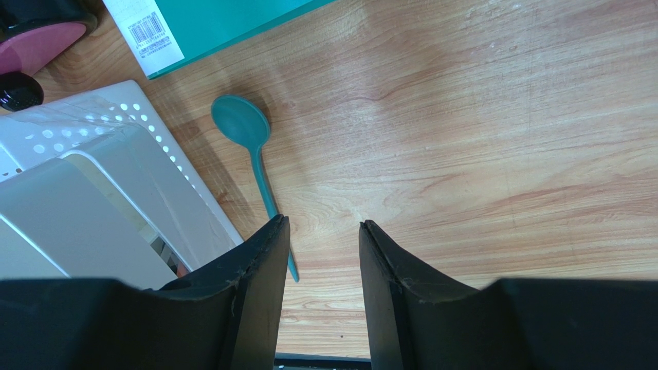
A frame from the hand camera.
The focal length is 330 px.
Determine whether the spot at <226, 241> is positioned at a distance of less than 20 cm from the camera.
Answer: no
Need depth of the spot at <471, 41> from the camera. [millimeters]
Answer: 172 mm
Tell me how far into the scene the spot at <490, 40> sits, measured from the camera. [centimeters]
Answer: 16.9 cm
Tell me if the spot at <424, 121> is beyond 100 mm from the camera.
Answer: yes
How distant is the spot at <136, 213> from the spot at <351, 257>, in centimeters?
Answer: 16.1 cm
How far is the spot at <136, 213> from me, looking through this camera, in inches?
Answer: 7.3 in
